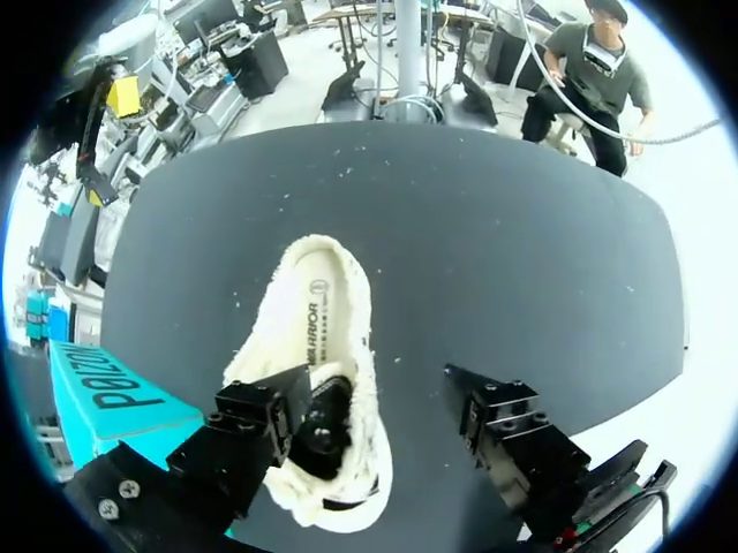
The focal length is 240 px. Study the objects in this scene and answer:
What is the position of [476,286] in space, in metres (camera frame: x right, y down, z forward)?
(0.094, 0.003, 0.212)

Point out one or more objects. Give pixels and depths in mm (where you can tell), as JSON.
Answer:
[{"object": "shoe", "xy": [334, 346], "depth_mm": 180}, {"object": "shoebox", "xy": [107, 389]}]

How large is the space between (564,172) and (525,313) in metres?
0.221

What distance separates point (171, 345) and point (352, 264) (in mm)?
270

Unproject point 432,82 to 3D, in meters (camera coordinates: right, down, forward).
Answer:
(0.270, -0.942, 0.833)

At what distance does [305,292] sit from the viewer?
193mm

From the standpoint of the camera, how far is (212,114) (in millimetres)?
1124

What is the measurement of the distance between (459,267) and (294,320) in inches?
5.97

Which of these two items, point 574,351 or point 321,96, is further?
point 321,96

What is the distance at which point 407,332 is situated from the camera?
20.8 centimetres

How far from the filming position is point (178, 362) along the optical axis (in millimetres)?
220

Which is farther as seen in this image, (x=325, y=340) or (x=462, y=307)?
(x=462, y=307)

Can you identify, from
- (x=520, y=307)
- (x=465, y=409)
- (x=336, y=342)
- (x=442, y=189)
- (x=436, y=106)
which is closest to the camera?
(x=465, y=409)

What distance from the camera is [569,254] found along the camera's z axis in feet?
0.687

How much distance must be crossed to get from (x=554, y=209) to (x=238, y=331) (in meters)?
0.382

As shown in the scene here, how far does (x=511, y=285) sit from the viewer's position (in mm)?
209

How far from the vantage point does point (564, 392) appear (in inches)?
6.92

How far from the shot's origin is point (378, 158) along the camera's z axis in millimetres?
256
